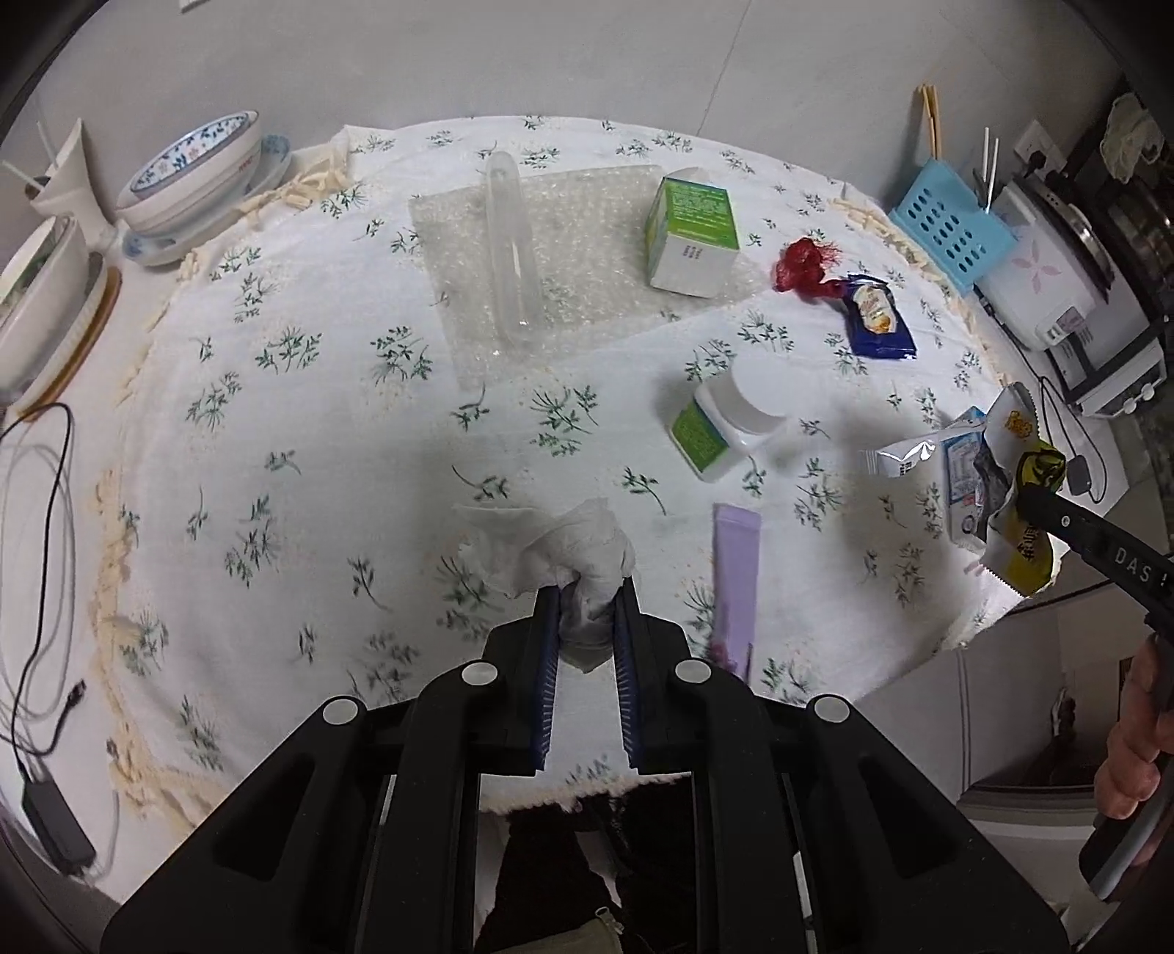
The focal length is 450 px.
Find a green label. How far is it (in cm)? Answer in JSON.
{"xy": [695, 432], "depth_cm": 22.1}
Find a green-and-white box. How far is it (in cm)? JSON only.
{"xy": [690, 233], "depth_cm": 23.8}
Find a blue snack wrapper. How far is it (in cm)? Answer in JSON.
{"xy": [878, 332], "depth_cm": 29.9}
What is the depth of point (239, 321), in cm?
22.8
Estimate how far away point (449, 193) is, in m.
0.298
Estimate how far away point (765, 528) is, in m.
0.234
